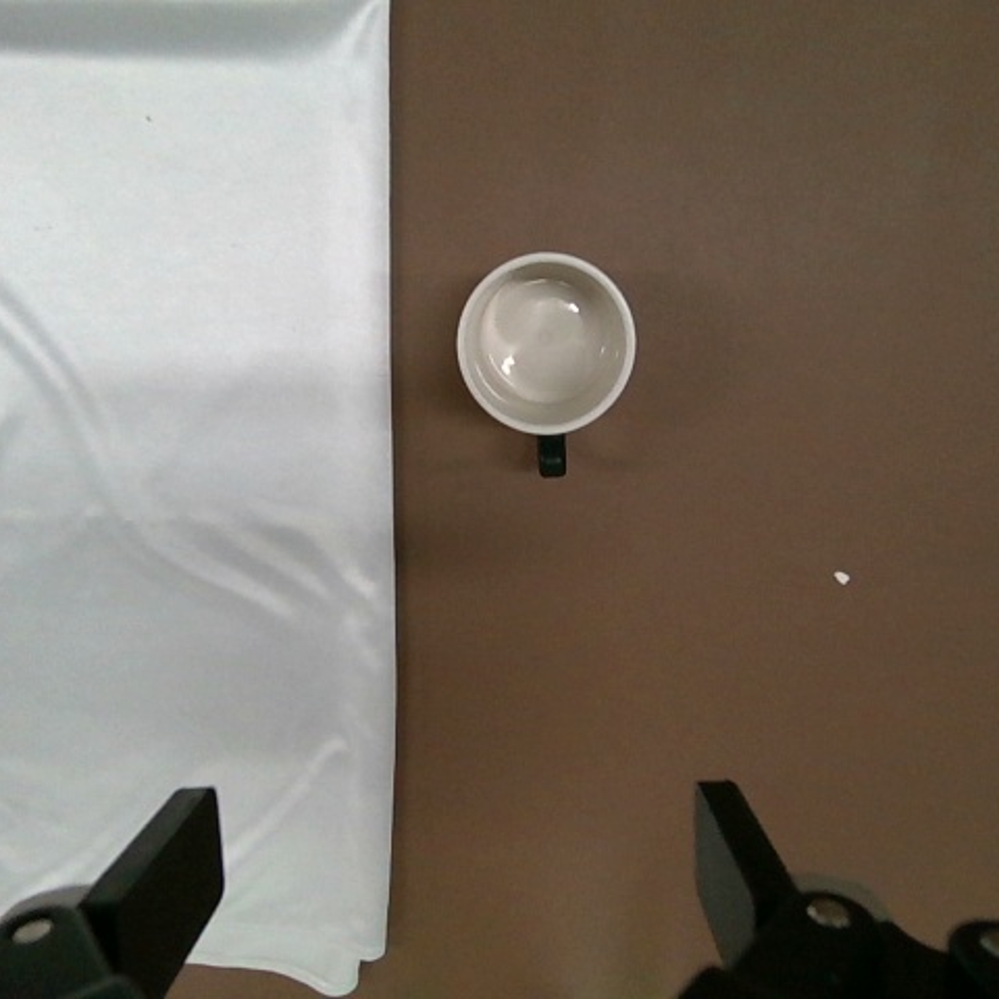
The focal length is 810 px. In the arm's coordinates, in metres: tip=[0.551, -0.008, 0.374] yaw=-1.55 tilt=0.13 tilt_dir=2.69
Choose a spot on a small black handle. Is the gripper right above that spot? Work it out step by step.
Small black handle: pixel (552, 448)
Where the gripper would land: (525, 459)
Offset right in the picture ≈ 0.017 m
Offset up in the picture ≈ 0.017 m
Picture right, in the arm's axes = (cos(yaw), sin(yaw)) = (cos(-1.55), sin(-1.55)) = (0.021, -1.000)
Picture up, in the arm's axes = (-sin(yaw), cos(yaw)) = (1.000, 0.021)
Move = offset right · picture right + offset up · picture up = 0.017 · (0.021, -1.000) + 0.017 · (1.000, 0.021) = (0.017, -0.017) m
Target = tip + move = (0.551, -0.008) + (0.017, -0.017) = (0.568, -0.025) m
Length of the move = √(0.017² + (-0.017)²) = 0.024 m
Lined up (within 0.02 m)? 0.024 ≥ 0.02, so no
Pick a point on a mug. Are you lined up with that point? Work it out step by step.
Mug: pixel (546, 334)
Where the gripper would land: (525, 459)
Offset right in the picture ≈ 0.014 m
Offset up in the picture ≈ 0.081 m
Picture right, in the arm's axes = (cos(yaw), sin(yaw)) = (cos(-1.55), sin(-1.55)) = (0.021, -1.000)
Picture up, in the arm's axes = (-sin(yaw), cos(yaw)) = (1.000, 0.021)
Move = offset right · picture right + offset up · picture up = 0.014 · (0.021, -1.000) + 0.081 · (1.000, 0.021) = (0.081, -0.012) m
Target = tip + move = (0.551, -0.008) + (0.081, -0.012) = (0.632, -0.020) m
Length of the move = √(0.081² + (-0.012)²) = 0.082 m
Lined up (within 0.02 m)? 0.082 ≥ 0.02, so no
